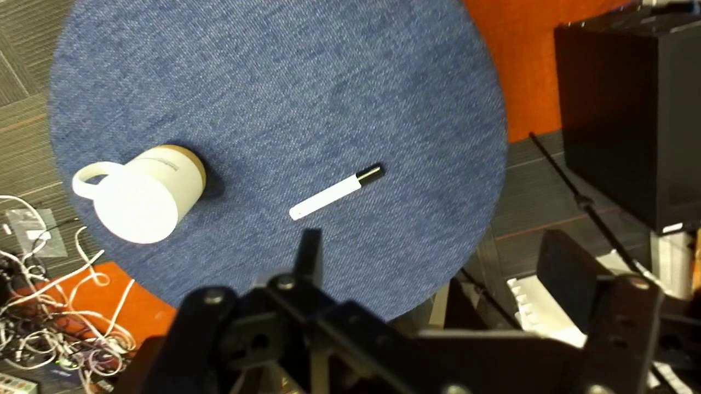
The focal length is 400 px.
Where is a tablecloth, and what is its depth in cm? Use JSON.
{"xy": [306, 98], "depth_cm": 49.3}
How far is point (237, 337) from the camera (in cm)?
10.9
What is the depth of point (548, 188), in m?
1.473
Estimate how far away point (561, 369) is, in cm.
8.6
